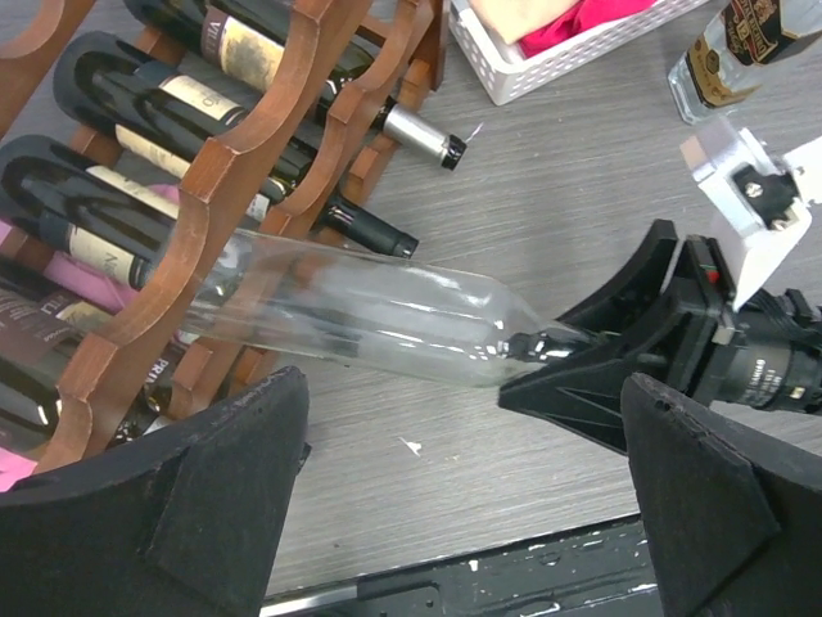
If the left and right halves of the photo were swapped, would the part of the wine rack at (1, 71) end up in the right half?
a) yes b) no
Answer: a
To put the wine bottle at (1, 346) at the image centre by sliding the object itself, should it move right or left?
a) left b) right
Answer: b
